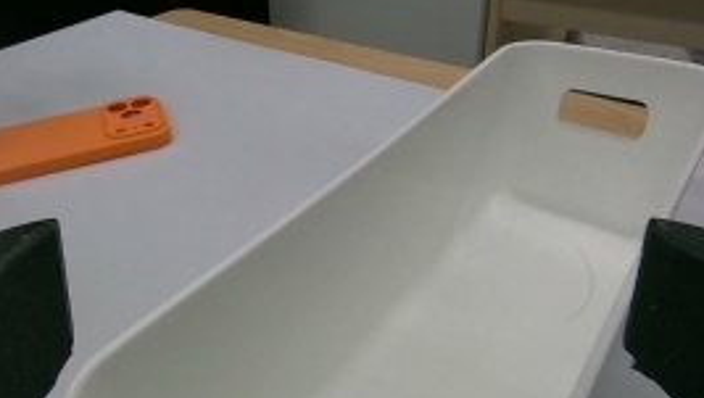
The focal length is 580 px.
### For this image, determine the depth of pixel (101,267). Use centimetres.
About 30.2 cm.

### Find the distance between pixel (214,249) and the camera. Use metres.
About 0.315 m.

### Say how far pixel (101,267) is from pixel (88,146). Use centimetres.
About 13.1 cm.

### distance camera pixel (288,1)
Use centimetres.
About 182.5 cm.

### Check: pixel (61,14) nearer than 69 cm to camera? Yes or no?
No.

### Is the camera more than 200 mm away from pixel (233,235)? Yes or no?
Yes.

